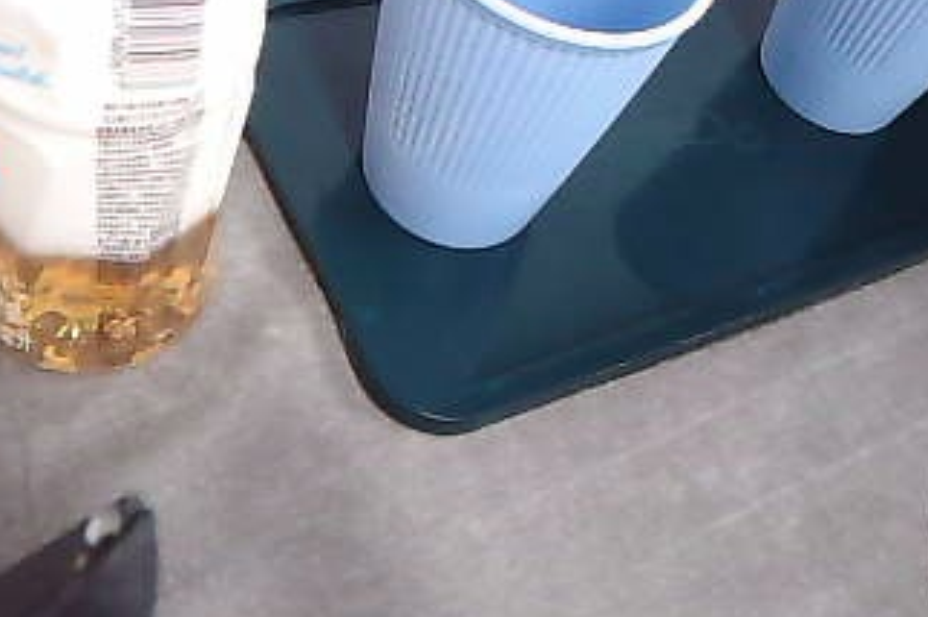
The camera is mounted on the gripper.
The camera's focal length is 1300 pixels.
Q: The tray at (x=471, y=358) — how far ahead of the fingertips along the approach axis?
A: 22.2 cm.
Q: How far left/right must the TCP travel to sit in line with the tray at (x=471, y=358)?
A: Left by 2.3 cm.
